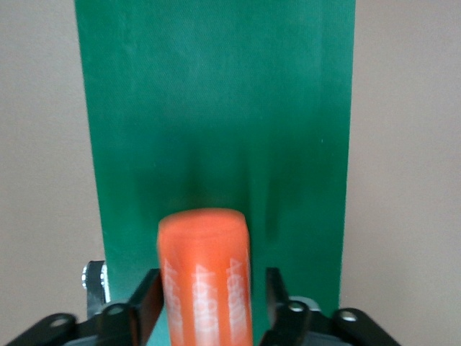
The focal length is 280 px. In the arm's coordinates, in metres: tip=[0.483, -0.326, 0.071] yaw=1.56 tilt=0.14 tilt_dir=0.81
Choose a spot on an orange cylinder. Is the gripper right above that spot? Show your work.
Orange cylinder: at (202, 243)
Where the gripper would land: (215, 281)
Error right in the image ≈ -0.006 m
Error up in the image ≈ 0.040 m
Image right, in the arm's axes = (cos(yaw), sin(yaw)) = (cos(1.56), sin(1.56)) = (0.011, 1.000)
Image up, in the arm's axes = (-sin(yaw), cos(yaw)) = (-1.000, 0.011)
Move = error right * image right + error up * image up = -0.006 * (0.011, 1.000) + 0.040 * (-1.000, 0.011) = (-0.040, -0.006) m
New position = tip + move = (0.483, -0.326) + (-0.040, -0.006) = (0.443, -0.332) m
Length of the move = sqrt((-0.040)^2 + (-0.006)^2) = 0.040 m
Lined up (within 0.02 m)? 0.040 >= 0.02, so no
